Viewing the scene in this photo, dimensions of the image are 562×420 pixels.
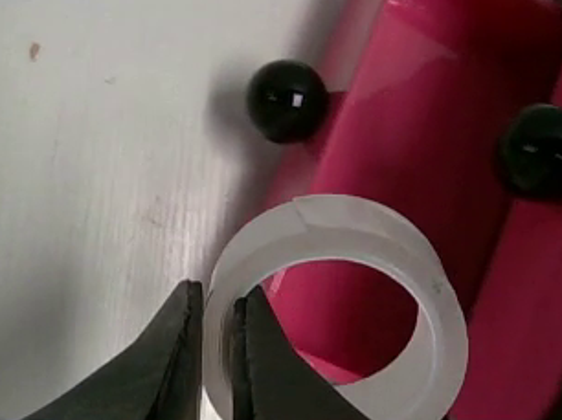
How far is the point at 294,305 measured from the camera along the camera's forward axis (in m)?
0.276

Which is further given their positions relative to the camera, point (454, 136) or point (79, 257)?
point (454, 136)

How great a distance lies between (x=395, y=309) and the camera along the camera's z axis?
0.942 feet

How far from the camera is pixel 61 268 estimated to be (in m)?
0.263

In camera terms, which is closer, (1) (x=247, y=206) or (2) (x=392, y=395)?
(2) (x=392, y=395)

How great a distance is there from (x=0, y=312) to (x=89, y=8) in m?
0.120

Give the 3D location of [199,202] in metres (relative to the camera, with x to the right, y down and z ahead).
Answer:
(-0.032, -0.003, 0.283)

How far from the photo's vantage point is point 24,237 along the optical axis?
0.260 m

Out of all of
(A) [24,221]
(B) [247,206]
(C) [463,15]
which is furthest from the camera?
(C) [463,15]

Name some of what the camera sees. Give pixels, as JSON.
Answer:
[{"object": "translucent white ring", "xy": [335, 224]}]

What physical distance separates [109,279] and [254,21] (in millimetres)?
121

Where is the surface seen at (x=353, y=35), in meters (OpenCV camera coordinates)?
(0.027, -0.065, 0.273)

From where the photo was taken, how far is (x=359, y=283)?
0.284 meters

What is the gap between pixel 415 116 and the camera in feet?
1.011

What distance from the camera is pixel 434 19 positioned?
31.3cm

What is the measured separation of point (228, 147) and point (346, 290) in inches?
2.89

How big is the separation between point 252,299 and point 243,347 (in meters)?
0.025

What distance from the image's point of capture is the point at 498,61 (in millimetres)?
316
